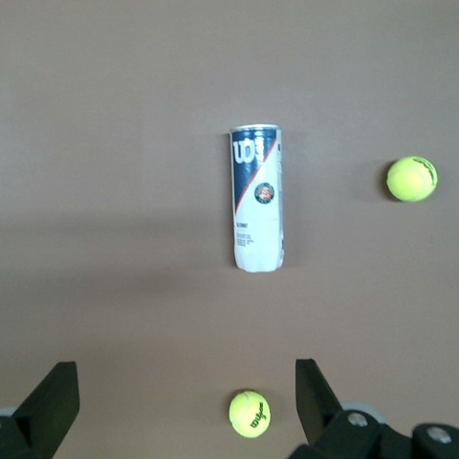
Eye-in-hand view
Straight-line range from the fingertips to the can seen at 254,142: 39.1 cm.
